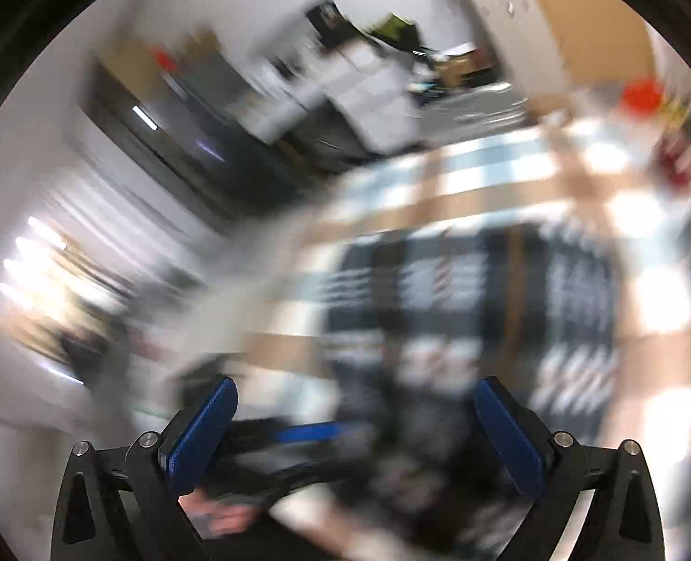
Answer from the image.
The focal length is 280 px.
Question: Distance of the spot at [464, 518] from the lens (cm)?
Answer: 14.2

Question: Answer this for the image: the spot at [278, 353] closer to the camera than the spot at [186, 154]?
Answer: Yes.

Question: Checking: how far is the spot at [147, 265] from the spot at [446, 108] (cm)?
Answer: 312.7

Question: Estimate the true distance between the spot at [186, 154] and the spot at [278, 353]. [cm]
Answer: 205.3

Question: Measure how far the spot at [464, 518] and the spot at [297, 202] are from each other. [cm]
Answer: 196.3

Question: depth of the spot at [419, 65]
[cm]
Answer: 94.1

Question: How far away from the viewer does the spot at [297, 202] sit (cm)?
Answer: 191.7

